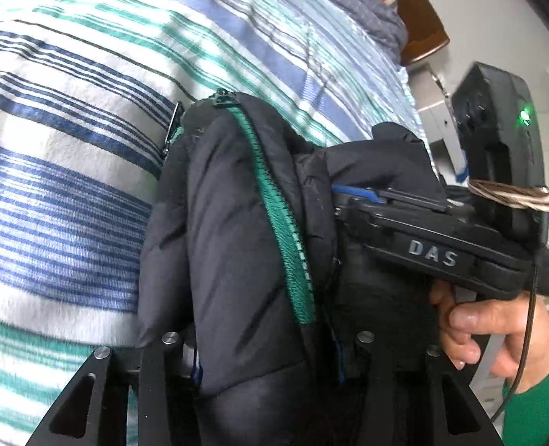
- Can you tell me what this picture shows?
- A black puffy garment with a green zipper lies on a striped cloth, with black gripper parts around it and a person's hand holding a similar black device at the right.
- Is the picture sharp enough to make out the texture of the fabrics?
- Yes, the image is fairly sharp and the weave of the striped cloth is easy to see.
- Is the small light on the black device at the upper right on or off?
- On, glowing green
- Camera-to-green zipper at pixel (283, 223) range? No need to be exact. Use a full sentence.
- The camera is separated from the green zipper at pixel (283, 223) by 95 millimetres.
